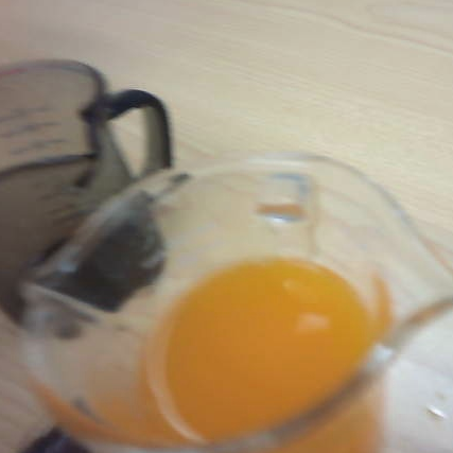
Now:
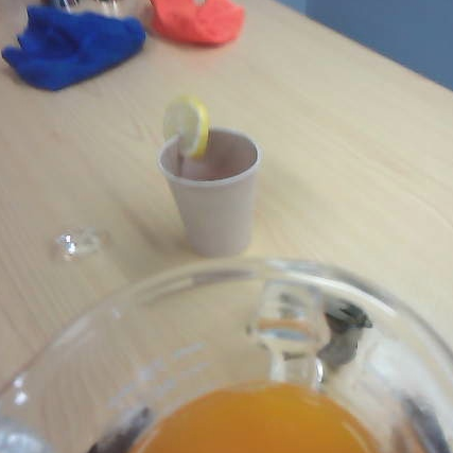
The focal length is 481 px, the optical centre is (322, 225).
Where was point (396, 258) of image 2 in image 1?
[256, 83]
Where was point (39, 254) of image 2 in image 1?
out of view
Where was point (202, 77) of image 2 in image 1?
out of view
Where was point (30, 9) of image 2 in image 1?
out of view
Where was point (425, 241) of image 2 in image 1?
[305, 51]
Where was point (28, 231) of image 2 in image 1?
out of view
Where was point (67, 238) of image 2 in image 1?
out of view
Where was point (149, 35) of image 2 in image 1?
out of view
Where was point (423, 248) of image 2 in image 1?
[302, 60]
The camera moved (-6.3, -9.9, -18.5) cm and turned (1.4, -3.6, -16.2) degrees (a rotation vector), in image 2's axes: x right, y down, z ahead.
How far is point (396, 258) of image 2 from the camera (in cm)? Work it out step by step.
In image 1: (256, 83)
Lens distortion: small
Without the rotation = (256, 83) rotated by (-1.4, 3.6, 16.2) degrees = (327, 88)
Disparity in y = 88 - 258 = -170 px
Pixels from centre = 88 - 225 = -137 px
Depth = (focal length * move down - pixels from centre * move ahead) / disparity = (481 * (-9.9) - (-137) * (-18.5)) / (-170) = (-4761.9 - 2534.5) / (-170) = -7296.4 / (-170) = 42.9 cm
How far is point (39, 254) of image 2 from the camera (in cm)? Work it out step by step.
In image 1: out of view, so can't triangulate
Depth by eye: about 40.8 cm
